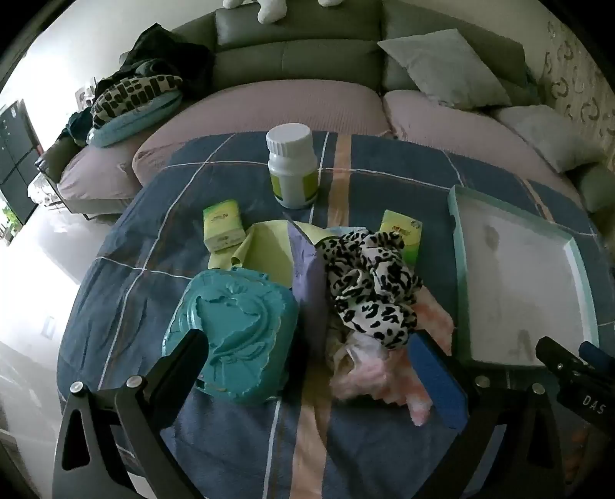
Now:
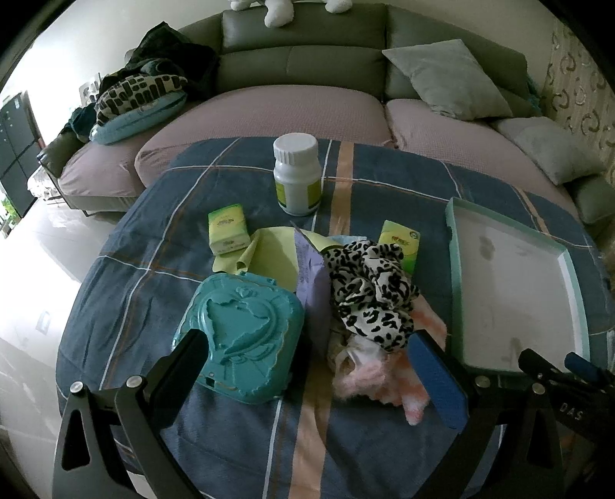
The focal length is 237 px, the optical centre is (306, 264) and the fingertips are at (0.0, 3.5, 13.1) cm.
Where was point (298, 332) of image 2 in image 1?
[292, 329]
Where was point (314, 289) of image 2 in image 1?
[307, 283]
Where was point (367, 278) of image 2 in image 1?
[364, 269]
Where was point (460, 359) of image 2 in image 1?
[464, 355]
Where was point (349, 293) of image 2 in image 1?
[345, 285]
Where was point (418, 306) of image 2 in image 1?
[421, 299]
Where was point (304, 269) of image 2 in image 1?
[298, 262]
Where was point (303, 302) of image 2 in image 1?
[298, 297]
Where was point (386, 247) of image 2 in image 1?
[384, 236]
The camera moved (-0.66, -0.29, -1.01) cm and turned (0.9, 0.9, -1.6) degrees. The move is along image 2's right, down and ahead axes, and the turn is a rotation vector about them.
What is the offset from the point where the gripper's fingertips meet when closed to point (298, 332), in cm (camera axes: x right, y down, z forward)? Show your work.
In image 1: (292, 329)
Lens distortion: small
Without the rotation = (292, 329) rotated by (-0.9, -0.9, 1.6) degrees = (286, 333)
Parallax in x = 286 - 298 = -12 px
Pixels from centre = 286 - 306 = -20 px
Depth = (focal length * move right - pixels from centre * move ahead) / parallax = (237 * (-0.66) - (-20) * (-1.01)) / (-12) = (-156.42 - 20.2) / (-12) = -176.62 / (-12) = 14.7 cm
Right of the camera ~ -0.5 cm
Down from the camera ~ 4.4 cm
Offset = (right, down, depth) - fingertips = (-0.5, 4.4, 14.7) - (0.0, 3.5, 13.1) = (-0.5, 0.9, 1.6) cm
Would the fingertips close on that exact spot? maybe
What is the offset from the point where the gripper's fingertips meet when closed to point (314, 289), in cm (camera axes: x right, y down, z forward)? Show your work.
In image 1: (307, 283)
Lens distortion: small
Without the rotation = (307, 283) rotated by (-0.9, -0.9, 1.6) degrees = (303, 287)
Parallax in x = 303 - 314 = -11 px
Pixels from centre = 303 - 306 = -3 px
Depth = (focal length * move right - pixels from centre * move ahead) / parallax = (237 * (-0.66) - (-3) * (-1.01)) / (-11) = (-156.42 - 3.03) / (-11) = -159.45 / (-11) = 14.5 cm
Right of the camera = (x - centre x) * depth / focal length = (314 - 306) * 14.5 / 237 = 0.5 cm
Down from the camera = (y - centre y) * depth / focal length = (289 - 264) * 14.5 / 237 = 1.5 cm
Offset = (right, down, depth) - fingertips = (0.5, 1.5, 14.5) - (0.0, 3.5, 13.1) = (0.5, -2.0, 1.4) cm
Would the fingertips close on that exact spot? no
